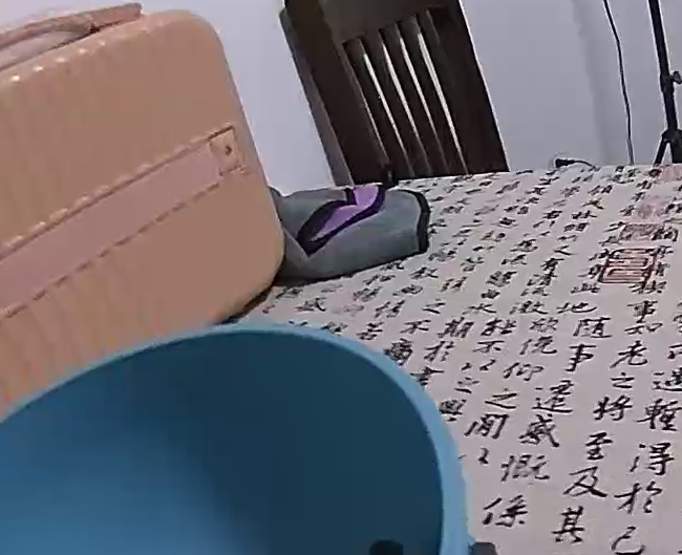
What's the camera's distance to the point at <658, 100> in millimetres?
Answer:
1728 mm
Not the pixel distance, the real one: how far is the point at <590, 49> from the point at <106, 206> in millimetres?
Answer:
1653 mm
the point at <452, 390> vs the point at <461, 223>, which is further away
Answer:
The point at <461, 223>
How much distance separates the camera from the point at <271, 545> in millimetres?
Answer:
186 mm
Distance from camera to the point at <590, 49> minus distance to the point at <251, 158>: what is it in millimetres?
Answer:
1255 mm
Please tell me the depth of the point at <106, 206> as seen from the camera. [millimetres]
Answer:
496 mm
